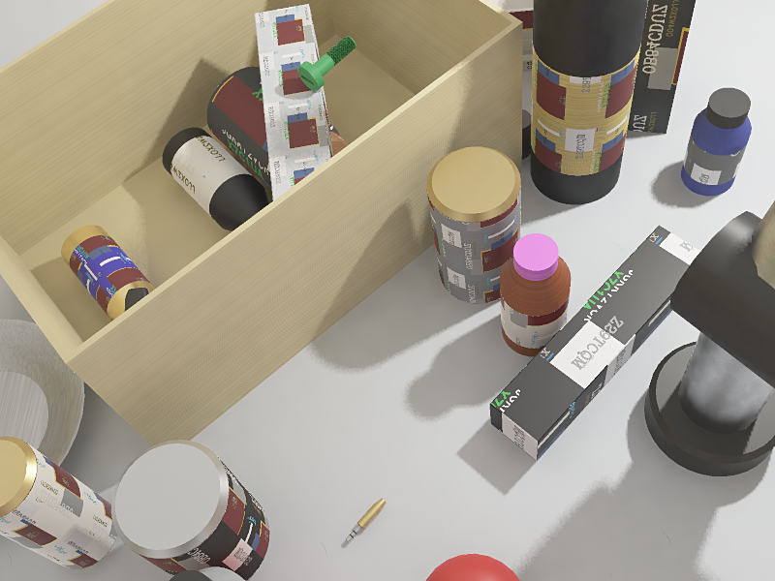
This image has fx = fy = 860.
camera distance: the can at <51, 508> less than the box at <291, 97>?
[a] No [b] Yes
b

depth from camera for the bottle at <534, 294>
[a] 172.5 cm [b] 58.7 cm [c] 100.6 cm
b

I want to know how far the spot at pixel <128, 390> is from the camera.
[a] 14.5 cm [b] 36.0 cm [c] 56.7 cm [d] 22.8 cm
c

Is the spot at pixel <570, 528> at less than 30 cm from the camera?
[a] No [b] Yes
a

